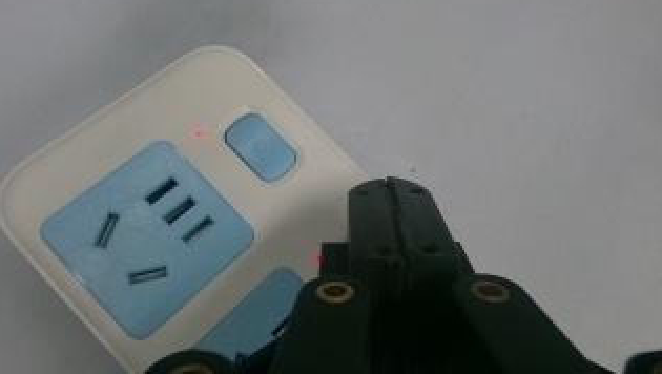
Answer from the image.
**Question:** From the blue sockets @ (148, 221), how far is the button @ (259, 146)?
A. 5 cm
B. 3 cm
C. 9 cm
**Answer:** B. 3 cm

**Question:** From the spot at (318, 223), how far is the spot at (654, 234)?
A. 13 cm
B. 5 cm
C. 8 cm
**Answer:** A. 13 cm

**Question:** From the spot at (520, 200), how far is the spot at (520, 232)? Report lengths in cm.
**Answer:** 1 cm

